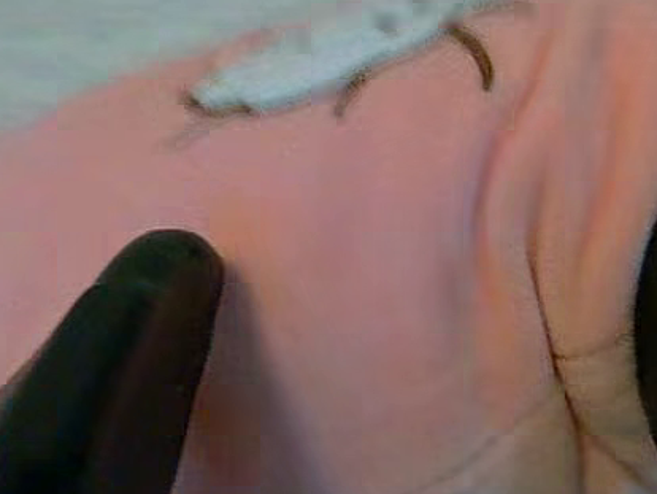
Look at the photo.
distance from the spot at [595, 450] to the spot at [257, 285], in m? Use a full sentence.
In the real scene, the spot at [595, 450] and the spot at [257, 285] are separated by 0.058 metres, point to point.
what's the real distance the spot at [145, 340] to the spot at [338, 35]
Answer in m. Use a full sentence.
The spot at [145, 340] and the spot at [338, 35] sit about 0.087 metres from each other.
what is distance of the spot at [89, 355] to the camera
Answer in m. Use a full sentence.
Relative to the camera, the spot at [89, 355] sits at a depth of 0.069 metres.
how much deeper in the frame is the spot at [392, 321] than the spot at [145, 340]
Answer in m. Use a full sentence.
The extra depth of the spot at [392, 321] over the spot at [145, 340] is 0.023 metres.
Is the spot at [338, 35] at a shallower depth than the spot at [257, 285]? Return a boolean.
false
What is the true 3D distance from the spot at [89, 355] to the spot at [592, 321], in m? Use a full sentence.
The direct distance between the spot at [89, 355] and the spot at [592, 321] works out to 0.064 metres.
